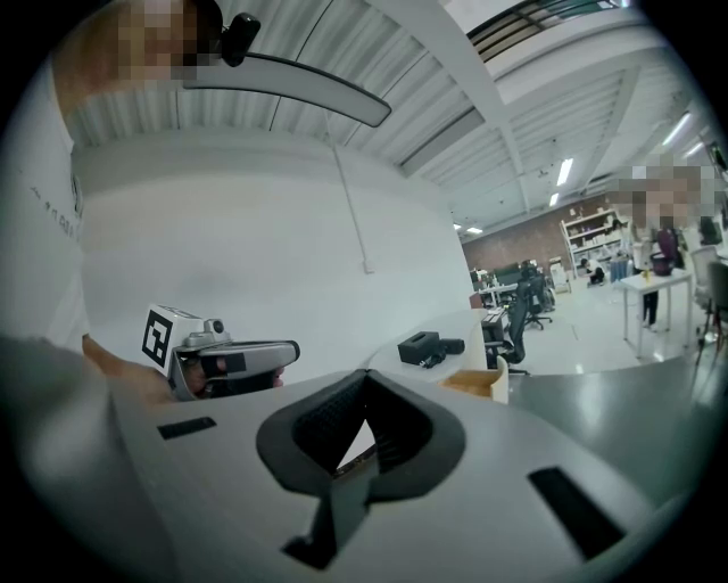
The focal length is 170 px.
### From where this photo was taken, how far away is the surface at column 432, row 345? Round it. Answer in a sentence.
The z-distance from the camera to the surface at column 432, row 345 is 0.8 m.

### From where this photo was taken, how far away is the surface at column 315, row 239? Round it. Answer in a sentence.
The z-distance from the camera to the surface at column 315, row 239 is 1.0 m.

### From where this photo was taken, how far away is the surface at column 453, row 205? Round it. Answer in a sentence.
The z-distance from the camera to the surface at column 453, row 205 is 3.4 m.

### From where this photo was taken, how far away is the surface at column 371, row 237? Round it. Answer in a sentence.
The z-distance from the camera to the surface at column 371, row 237 is 1.3 m.

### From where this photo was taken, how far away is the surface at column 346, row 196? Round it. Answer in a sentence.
The z-distance from the camera to the surface at column 346, row 196 is 1.3 m.

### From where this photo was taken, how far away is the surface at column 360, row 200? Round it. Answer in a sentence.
The z-distance from the camera to the surface at column 360, row 200 is 1.3 m.

